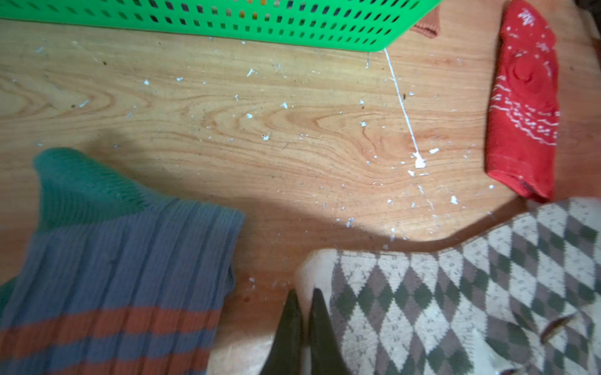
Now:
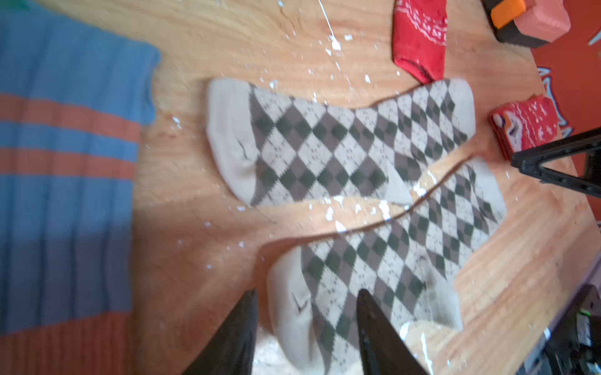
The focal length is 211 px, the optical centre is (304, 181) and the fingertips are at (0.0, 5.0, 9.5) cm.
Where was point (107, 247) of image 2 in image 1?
out of view
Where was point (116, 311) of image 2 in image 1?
out of view
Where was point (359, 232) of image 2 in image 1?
out of view
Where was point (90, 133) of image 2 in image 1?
[177, 336]
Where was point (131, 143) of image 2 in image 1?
[211, 331]
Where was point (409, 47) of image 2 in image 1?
[509, 158]
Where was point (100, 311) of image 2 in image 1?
out of view
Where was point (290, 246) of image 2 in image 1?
out of view
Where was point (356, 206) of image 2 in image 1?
out of view
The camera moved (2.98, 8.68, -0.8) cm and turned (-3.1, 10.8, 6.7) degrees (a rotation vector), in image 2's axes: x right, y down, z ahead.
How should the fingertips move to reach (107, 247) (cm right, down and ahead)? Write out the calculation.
Match in image 1: out of view, so can't triangulate
Depth ≈ 9.7 cm
Right of the camera = (x − centre x) × depth / focal length = (107 − 304) × 9.7 / 211 = -9.1 cm
Down from the camera = (y − centre y) × depth / focal length = (247 − 181) × 9.7 / 211 = 3.0 cm
Offset = (right, down, depth) − fingertips = (-9.1, 3.0, 9.7) − (0.0, 5.0, 9.5) = (-9.1, -2.0, 0.2) cm
Would closing now pinch that exact spot? no
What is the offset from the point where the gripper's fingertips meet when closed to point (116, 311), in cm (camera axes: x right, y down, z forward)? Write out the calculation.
Match in image 1: out of view, so can't triangulate
Depth ≈ 9.4 cm
Right of the camera ≈ -8.4 cm
Down from the camera ≈ 5.5 cm
Offset = (right, down, depth) − fingertips = (-8.4, 5.5, 9.4) − (0.0, 5.0, 9.5) = (-8.4, 0.5, -0.1) cm
Would closing now pinch that exact spot? no
